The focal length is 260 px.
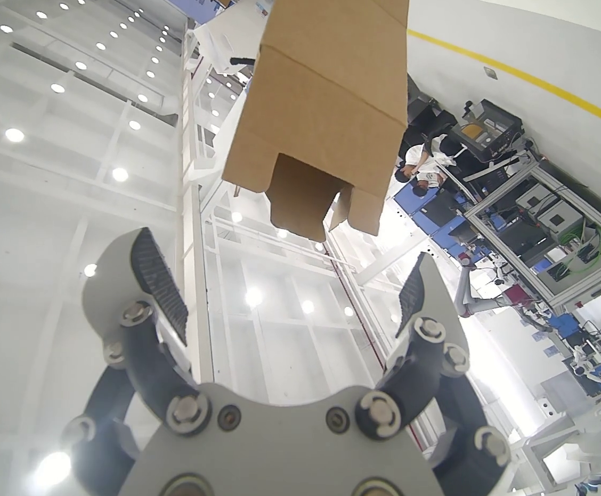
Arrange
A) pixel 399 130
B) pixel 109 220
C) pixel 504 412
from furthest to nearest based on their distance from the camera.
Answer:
pixel 504 412, pixel 109 220, pixel 399 130

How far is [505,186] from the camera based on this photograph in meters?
2.652

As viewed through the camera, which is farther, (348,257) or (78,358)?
(348,257)

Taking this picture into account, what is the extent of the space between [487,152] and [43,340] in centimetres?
726.9

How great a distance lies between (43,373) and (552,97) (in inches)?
292.45

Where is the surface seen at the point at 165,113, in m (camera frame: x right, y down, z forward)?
(-5.006, -5.006, 8.839)

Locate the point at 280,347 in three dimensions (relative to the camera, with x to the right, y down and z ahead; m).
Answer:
(-0.542, 2.704, 6.938)

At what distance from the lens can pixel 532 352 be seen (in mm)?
6946

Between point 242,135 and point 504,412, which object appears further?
point 504,412

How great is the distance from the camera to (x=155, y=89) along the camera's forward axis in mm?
8794

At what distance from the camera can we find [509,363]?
728.9 centimetres

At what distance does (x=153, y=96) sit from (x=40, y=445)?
1023.7 cm

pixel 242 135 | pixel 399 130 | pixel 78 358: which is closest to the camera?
pixel 242 135

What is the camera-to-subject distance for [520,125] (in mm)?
2266

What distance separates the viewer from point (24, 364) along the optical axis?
12.581ft

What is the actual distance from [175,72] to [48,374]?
1139.3 centimetres

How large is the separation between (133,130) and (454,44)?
881.5cm

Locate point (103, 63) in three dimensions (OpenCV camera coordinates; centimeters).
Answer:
(-655.6, -614.0, 744.6)

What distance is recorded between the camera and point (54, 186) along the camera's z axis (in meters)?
5.366

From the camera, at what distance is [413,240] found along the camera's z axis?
301.78 inches

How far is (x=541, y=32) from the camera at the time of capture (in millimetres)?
1250

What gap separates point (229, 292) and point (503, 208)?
5940mm

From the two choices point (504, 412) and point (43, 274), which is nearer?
point (43, 274)
